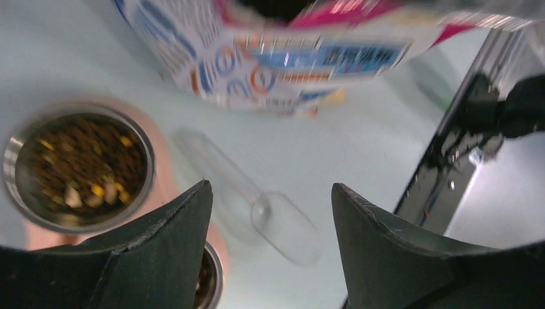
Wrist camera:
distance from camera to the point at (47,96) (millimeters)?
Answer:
Around 312 mm
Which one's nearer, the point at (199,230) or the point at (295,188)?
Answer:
The point at (199,230)
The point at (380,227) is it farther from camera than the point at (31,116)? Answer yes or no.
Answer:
No
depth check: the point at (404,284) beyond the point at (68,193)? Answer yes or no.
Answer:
No
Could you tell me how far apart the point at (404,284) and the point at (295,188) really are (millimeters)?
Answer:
Around 349 mm
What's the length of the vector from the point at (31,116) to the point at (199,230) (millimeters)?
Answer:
Around 310 mm
